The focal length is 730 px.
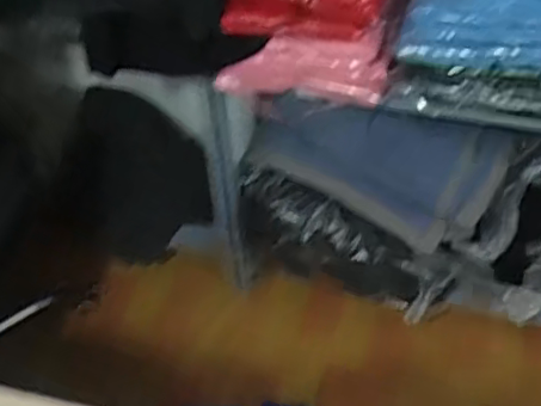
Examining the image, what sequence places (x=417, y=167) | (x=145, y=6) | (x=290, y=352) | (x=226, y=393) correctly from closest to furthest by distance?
(x=145, y=6) < (x=417, y=167) < (x=226, y=393) < (x=290, y=352)

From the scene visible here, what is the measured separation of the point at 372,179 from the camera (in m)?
1.511

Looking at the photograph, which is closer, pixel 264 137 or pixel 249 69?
pixel 249 69

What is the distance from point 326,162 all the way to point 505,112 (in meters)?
0.397

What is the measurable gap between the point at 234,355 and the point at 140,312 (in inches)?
11.16

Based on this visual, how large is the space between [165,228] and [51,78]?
52.1 cm

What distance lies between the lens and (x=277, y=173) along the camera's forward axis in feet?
5.014

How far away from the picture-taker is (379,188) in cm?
152.9

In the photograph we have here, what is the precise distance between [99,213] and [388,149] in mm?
869

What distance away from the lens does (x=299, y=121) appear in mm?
1381

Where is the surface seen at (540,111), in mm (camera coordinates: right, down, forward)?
(443, -150, 1186)

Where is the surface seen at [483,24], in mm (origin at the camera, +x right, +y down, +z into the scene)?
(328, -276, 1115)

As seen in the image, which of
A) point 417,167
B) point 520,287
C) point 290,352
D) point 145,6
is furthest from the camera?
point 290,352

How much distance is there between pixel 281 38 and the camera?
119.6 centimetres

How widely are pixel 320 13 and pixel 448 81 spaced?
0.240 m

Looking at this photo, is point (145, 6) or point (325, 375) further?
point (325, 375)

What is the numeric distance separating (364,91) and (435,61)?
0.137m

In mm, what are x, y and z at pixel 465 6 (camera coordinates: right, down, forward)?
(300, -303, 1112)

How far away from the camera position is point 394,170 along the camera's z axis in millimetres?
1491

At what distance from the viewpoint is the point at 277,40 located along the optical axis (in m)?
1.198

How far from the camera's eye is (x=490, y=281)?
4.735ft

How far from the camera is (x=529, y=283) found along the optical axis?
140.0 centimetres

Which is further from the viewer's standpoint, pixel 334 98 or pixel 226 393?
pixel 226 393
